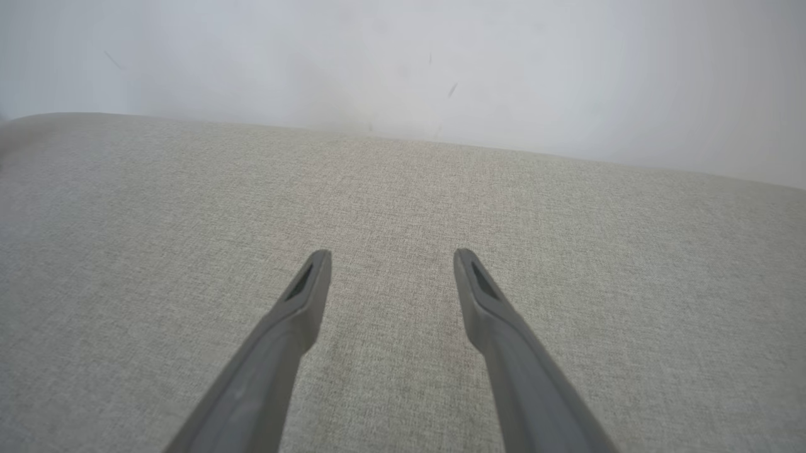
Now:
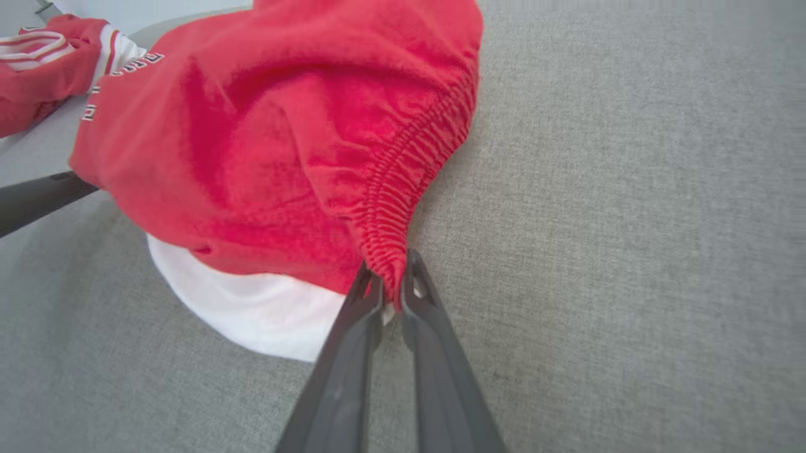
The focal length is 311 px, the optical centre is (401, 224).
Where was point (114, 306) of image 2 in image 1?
out of view
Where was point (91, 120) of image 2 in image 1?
out of view
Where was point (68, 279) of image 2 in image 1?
out of view
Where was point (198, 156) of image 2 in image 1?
out of view
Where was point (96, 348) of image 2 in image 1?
out of view
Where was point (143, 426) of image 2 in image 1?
out of view
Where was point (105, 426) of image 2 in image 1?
out of view
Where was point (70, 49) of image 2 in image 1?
out of view
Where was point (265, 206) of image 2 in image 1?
out of view
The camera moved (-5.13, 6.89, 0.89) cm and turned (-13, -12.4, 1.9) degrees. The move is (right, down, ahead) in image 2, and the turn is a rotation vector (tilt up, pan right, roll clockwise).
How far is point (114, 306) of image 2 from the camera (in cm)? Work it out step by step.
In image 1: out of view, so can't triangulate
Depth by eye: about 14.7 cm
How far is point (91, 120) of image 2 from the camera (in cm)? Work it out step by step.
In image 1: out of view, so can't triangulate
Depth by eye: about 14.2 cm
